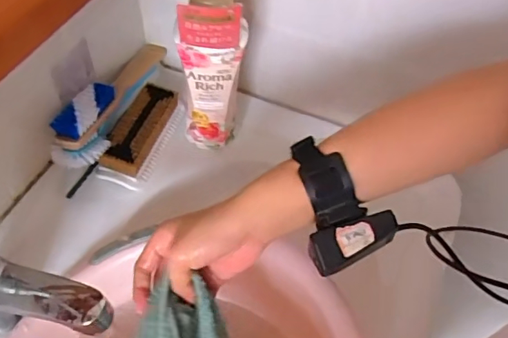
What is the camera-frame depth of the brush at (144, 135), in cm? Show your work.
Opposite edges: (164, 86), (114, 181)
Actual size across the line of sight ≈ 14.3 cm
Size in pixels = sqrt((164 - 114)^2 + (181 - 86)^2) = 107 px
Focal length ≈ 510 px
Depth = focal length * actual size / size in pixels = 510 * 14.3 / 107 = 68.2 cm
